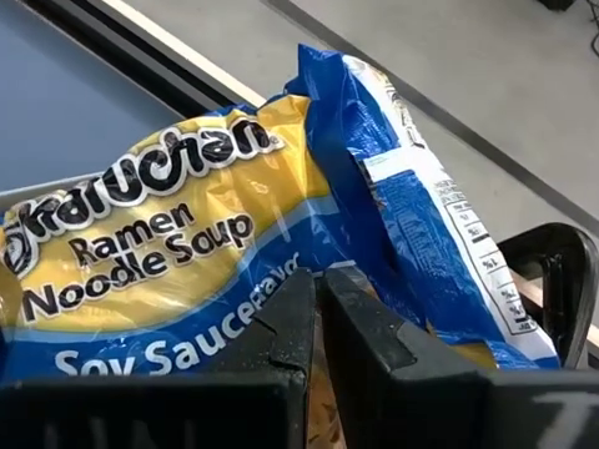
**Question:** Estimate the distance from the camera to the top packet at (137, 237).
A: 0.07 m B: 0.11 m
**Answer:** B

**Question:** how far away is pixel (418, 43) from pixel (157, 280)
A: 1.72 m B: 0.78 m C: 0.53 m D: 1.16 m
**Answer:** A

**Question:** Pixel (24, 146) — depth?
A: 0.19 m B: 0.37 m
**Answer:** A

